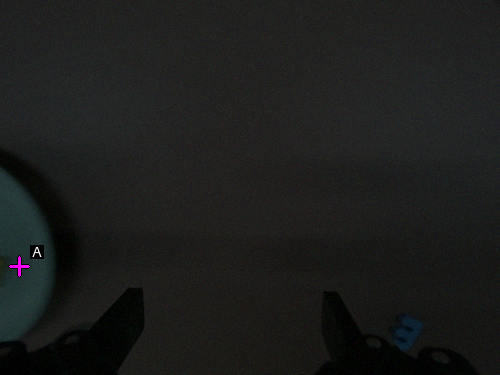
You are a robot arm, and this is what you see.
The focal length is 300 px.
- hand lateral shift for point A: 20.6 cm to the left
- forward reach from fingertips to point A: 11.4 cm
